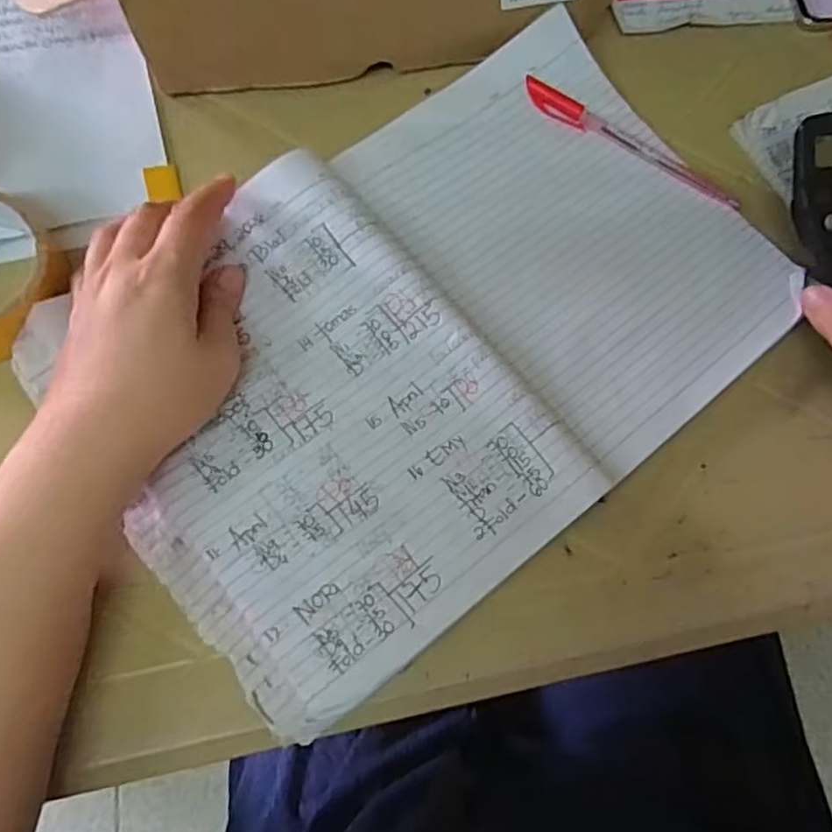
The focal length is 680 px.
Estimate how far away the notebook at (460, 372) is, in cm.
36.8
